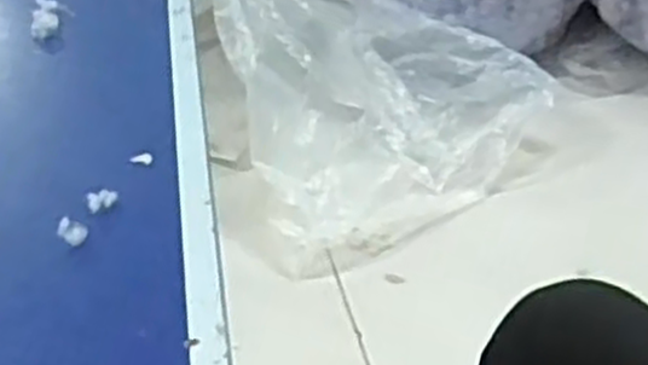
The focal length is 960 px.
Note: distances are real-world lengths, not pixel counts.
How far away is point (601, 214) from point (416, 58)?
1.197 ft

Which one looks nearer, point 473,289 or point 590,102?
point 473,289

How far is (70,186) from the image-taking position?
0.60 m

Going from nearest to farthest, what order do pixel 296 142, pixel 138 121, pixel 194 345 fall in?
pixel 194 345
pixel 138 121
pixel 296 142

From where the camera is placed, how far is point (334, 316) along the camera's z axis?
4.044 ft

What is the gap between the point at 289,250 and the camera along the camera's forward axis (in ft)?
4.28

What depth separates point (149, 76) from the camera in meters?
0.70

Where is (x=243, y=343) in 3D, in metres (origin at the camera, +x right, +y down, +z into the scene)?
(-0.100, 0.201, 1.185)

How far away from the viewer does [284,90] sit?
141.4 cm

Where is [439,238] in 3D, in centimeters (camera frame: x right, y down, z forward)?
(16.1, 7.9, 134.0)

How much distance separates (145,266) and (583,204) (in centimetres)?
96.8

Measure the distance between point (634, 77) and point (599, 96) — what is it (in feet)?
0.23

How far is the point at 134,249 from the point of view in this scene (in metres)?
0.55

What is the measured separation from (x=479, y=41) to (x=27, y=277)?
1045 mm

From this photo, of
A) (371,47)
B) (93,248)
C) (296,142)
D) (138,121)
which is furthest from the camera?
(371,47)

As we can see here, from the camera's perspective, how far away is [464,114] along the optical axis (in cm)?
149.3

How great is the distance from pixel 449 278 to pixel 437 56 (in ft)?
1.25

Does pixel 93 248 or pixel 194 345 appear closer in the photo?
pixel 194 345

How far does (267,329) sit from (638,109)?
72.7 cm

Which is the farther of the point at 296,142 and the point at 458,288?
the point at 296,142

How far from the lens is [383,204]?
4.402ft

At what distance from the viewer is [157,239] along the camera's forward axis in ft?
1.81

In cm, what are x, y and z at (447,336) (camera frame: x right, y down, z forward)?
(15.4, 19.2, 119.1)
